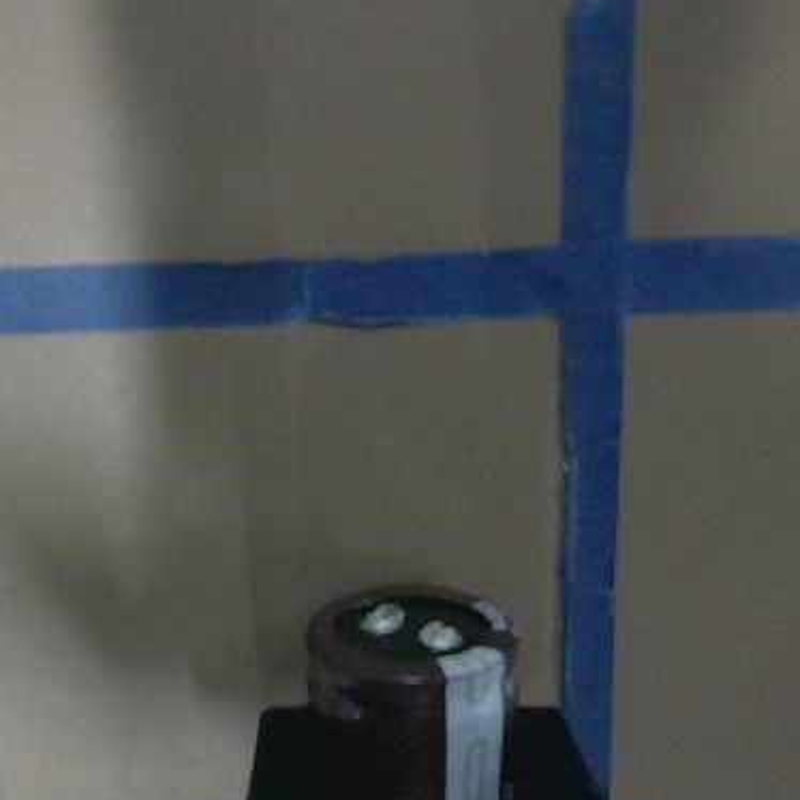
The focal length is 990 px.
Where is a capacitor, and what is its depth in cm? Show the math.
Location: (413, 666)
Opposite edges: (317, 755), (503, 755)
Size in pixels = 503 − 317 = 186 px
True size ≈ 2.6 cm
Distance = focal length × true size / size in pixels = 990 × 2.6 / 186 = 13.8 cm
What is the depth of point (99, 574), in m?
0.158
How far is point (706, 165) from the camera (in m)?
0.145
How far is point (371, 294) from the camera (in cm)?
14.9
